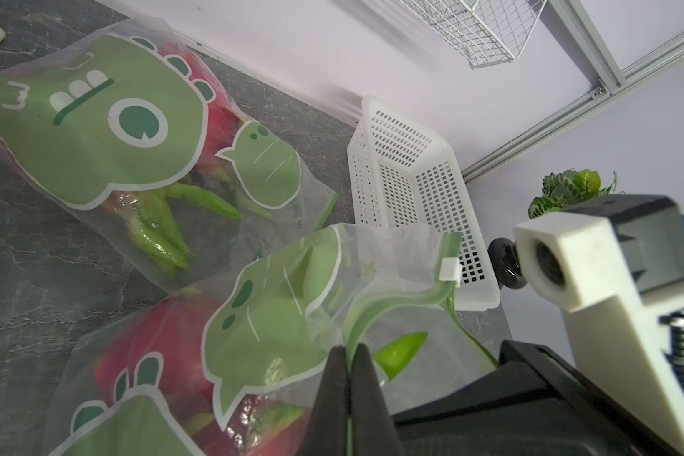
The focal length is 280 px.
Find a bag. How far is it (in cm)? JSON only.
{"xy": [113, 121], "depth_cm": 24.3}
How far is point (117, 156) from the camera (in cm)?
24.1
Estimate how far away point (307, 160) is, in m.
0.501
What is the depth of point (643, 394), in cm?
8.7
